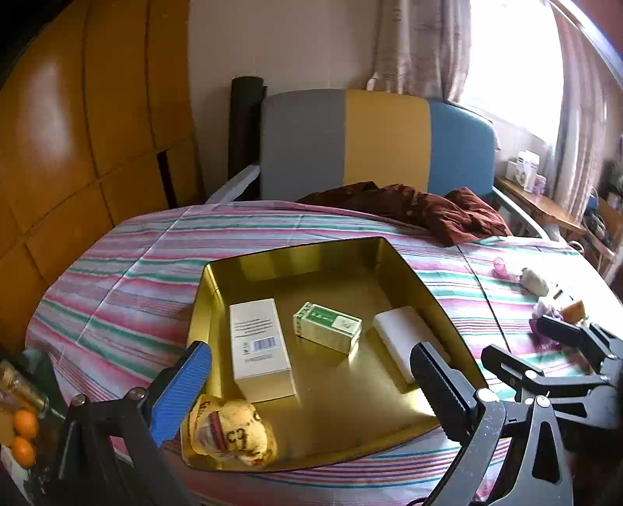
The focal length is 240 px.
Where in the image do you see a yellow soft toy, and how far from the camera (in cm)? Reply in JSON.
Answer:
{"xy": [230, 432], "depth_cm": 14.7}

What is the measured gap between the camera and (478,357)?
23.9 cm

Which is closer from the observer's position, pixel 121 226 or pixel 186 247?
pixel 186 247

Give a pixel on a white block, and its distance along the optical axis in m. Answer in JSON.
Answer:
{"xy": [405, 339], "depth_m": 0.250}

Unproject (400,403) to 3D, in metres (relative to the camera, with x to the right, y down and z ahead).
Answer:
(0.095, 0.137, 0.212)

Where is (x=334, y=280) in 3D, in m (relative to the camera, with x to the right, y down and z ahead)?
(0.037, 0.011, 0.365)

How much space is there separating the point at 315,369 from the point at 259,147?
1095 mm

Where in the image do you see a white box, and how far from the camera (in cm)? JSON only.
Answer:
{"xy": [259, 343], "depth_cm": 21.6}

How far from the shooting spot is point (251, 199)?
1086 mm

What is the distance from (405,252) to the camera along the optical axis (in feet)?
1.385

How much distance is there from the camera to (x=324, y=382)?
238 millimetres

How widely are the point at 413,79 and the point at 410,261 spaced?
1067 millimetres

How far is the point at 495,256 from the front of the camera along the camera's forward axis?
41.9cm

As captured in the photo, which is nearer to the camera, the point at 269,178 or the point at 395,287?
the point at 395,287

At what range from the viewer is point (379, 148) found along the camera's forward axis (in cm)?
88.4

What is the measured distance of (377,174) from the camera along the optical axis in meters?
0.935

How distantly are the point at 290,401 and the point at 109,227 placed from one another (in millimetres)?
936

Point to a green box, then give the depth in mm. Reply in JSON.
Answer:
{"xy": [327, 327], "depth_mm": 256}

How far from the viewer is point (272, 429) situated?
19.7 centimetres

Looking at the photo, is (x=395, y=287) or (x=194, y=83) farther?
(x=194, y=83)

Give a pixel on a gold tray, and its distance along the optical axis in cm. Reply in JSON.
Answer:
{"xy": [312, 257], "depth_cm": 36.3}

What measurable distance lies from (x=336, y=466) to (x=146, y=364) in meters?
0.256
